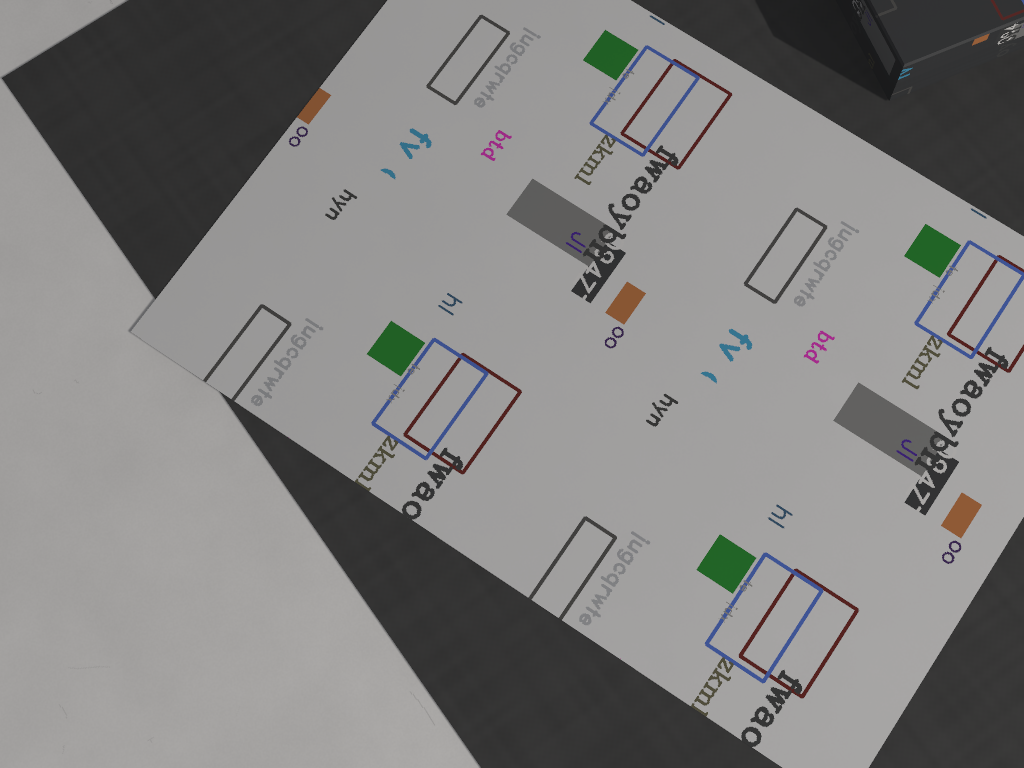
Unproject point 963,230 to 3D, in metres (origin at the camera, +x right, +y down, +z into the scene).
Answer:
(0.163, -0.056, 0.718)

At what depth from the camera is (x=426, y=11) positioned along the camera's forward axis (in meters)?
0.744

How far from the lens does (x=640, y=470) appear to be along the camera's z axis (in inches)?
27.22

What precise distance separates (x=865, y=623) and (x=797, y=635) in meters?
0.024

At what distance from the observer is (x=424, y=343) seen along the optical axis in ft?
2.314

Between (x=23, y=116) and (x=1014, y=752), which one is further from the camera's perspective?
(x=23, y=116)

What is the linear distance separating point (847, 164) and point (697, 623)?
0.589 feet

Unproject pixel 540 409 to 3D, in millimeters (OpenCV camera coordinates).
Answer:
(10, 9, 698)

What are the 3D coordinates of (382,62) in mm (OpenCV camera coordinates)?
(-48, -120, 738)

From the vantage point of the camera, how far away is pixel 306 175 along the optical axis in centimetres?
72.5

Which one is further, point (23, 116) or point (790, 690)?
point (23, 116)

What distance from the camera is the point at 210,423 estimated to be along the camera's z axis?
69.8 cm

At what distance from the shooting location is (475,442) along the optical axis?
69.5 centimetres

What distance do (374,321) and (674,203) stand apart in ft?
0.384

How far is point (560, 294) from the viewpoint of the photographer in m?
0.711

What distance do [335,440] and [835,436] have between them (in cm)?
17.5

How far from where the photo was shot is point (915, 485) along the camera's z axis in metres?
0.690

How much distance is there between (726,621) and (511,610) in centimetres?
7.3

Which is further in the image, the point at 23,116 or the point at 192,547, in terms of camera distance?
the point at 23,116

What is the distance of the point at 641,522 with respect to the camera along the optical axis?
686 mm

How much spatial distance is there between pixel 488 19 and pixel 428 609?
0.736 ft
